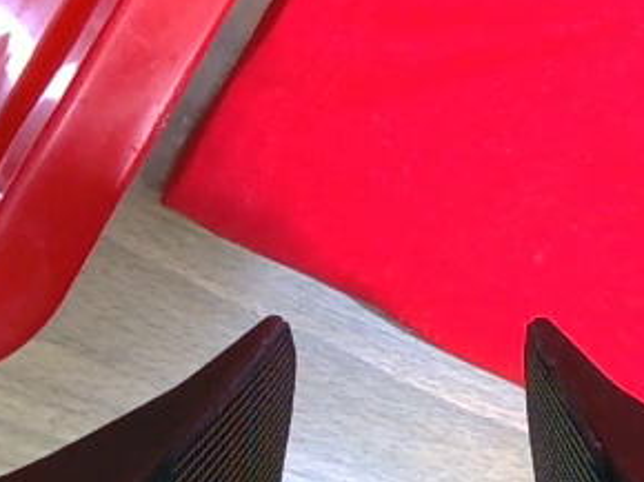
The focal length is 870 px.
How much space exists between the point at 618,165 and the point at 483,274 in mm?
53

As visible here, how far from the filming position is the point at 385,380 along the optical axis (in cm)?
23.3

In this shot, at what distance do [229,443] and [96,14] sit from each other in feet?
0.380

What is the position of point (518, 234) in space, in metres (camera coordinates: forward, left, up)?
(0.236, -0.054, 0.002)

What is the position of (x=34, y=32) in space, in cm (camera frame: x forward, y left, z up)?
(19.3, 6.0, 4.4)

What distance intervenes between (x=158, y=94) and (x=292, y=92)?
86mm

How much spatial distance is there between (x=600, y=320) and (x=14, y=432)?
15.8 centimetres

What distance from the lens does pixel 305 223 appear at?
0.713 feet

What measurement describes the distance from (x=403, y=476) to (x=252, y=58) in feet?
0.387

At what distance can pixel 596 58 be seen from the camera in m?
0.236

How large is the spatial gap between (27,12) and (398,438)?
0.138m

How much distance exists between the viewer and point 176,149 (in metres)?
0.208

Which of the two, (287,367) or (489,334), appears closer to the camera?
(287,367)

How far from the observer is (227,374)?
119mm

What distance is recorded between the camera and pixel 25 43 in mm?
193

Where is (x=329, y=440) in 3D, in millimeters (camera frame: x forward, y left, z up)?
(230, -2, -52)

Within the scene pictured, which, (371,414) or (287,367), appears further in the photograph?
(371,414)

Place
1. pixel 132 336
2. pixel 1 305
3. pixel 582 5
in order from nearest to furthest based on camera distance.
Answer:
1. pixel 1 305
2. pixel 132 336
3. pixel 582 5

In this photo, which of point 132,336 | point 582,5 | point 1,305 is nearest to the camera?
point 1,305

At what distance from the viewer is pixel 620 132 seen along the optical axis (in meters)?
0.242

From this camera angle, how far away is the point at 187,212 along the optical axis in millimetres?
209

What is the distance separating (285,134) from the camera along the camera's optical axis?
0.212 metres

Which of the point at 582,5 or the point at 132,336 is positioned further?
the point at 582,5
